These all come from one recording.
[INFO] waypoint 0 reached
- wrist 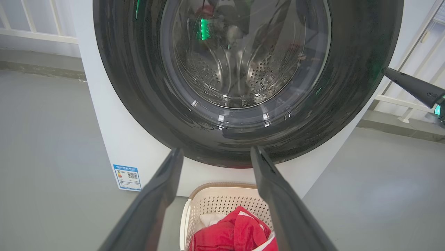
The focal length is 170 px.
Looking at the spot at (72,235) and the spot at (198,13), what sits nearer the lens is the spot at (198,13).
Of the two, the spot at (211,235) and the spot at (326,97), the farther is the spot at (211,235).
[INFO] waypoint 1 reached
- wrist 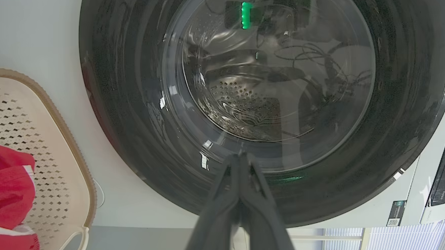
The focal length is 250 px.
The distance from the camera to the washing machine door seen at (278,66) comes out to 33.7 centimeters.
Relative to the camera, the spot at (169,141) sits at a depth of 36.9 centimeters.
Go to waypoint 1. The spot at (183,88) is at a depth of 37.5 centimeters.
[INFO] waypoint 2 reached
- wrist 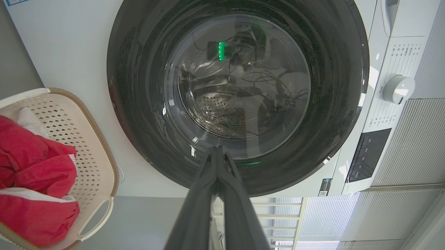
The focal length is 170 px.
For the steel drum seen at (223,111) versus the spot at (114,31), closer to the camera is the spot at (114,31).
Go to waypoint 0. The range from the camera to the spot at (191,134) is 35.0 centimeters.
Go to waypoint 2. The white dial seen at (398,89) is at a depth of 27.8 centimeters.
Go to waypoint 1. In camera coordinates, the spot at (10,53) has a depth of 37.5 centimeters.
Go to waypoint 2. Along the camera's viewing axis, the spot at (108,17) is 28.4 centimeters out.
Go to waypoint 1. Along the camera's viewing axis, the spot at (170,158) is 37.2 centimeters out.
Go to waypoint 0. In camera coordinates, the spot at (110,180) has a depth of 54.5 centimeters.
